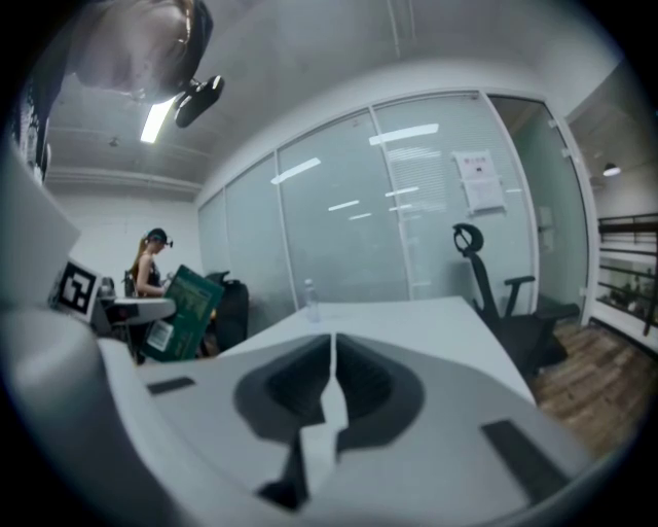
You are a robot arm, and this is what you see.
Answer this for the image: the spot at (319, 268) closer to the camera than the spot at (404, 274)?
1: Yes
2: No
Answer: 2: No
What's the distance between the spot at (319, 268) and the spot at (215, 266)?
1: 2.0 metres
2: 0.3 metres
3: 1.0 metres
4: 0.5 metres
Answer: 1: 2.0 metres
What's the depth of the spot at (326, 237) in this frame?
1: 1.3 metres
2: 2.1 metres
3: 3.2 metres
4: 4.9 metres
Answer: 1: 1.3 metres
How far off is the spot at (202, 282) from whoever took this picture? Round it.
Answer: 0.2 metres
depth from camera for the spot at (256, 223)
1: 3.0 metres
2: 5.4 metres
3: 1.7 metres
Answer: 3: 1.7 metres
